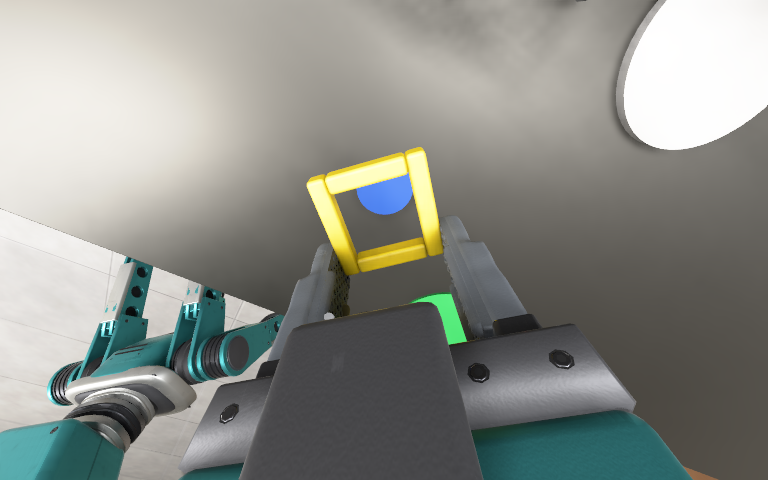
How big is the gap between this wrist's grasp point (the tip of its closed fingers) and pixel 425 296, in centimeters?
16.8

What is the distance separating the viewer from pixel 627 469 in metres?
0.04

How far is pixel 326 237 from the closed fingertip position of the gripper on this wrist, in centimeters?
12.8

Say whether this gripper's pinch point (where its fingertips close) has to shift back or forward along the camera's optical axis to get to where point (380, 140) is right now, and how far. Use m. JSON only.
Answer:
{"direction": "forward", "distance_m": 0.068}

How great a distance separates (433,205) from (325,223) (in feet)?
0.17

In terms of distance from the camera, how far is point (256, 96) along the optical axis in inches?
8.19

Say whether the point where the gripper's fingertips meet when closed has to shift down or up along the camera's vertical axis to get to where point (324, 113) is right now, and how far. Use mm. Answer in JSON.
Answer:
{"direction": "up", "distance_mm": 103}

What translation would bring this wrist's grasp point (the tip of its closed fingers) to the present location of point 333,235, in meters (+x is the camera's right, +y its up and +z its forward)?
(-0.030, 0.008, -0.017)

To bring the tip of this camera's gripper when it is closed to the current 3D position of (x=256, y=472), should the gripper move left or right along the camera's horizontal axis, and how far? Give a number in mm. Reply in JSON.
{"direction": "left", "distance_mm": 21}

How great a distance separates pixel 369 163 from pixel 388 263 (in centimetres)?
5.4

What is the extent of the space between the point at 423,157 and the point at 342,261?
6.7 cm

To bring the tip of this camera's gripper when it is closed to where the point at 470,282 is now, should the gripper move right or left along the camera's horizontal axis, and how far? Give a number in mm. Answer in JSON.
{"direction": "right", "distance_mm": 27}

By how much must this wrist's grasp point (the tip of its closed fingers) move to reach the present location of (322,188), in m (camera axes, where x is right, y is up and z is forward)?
(-0.032, 0.029, -0.029)

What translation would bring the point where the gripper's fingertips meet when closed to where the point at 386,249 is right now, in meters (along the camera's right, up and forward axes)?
(-0.003, 0.001, -0.007)

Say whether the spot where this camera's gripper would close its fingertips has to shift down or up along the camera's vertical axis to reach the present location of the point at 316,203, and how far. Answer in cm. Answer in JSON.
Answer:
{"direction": "up", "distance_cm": 2.3}

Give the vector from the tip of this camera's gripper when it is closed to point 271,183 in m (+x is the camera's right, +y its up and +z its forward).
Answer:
(-0.101, 0.055, 0.084)

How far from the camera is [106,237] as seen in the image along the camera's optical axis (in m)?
0.27

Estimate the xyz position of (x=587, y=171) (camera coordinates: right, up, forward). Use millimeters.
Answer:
(175, 59, 242)

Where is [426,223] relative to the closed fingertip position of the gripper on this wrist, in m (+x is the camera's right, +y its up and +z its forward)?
(0.017, 0.014, -0.019)

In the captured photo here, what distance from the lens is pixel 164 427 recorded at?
6.820 ft
